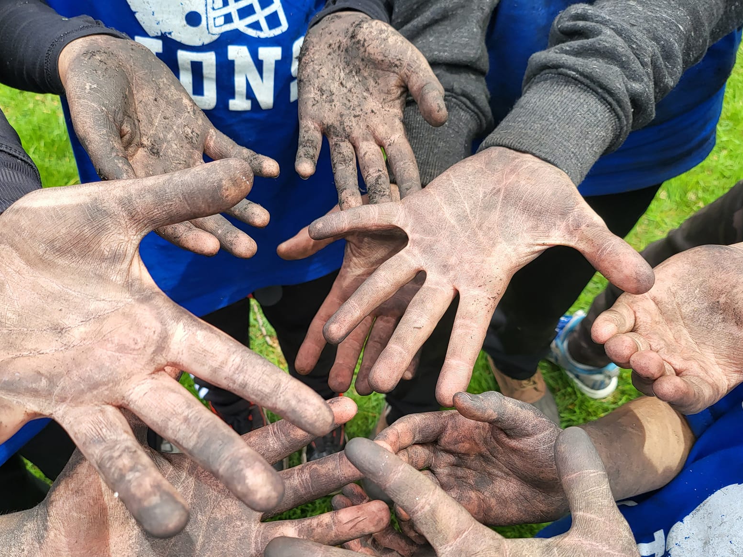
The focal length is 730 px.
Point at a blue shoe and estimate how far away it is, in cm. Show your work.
Pixel: (578, 371)
Edges: (559, 320), (606, 397)
Size in pixels = √((606 − 559)² + (397 − 320)²) = 90 px
Physical size ≈ 12.2 cm
Depth = focal length × physical size ÷ size in pixels = 730 × 12.2 ÷ 90 = 99.0 cm
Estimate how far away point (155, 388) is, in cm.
40.6
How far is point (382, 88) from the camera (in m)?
0.609
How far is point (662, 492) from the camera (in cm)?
52.6
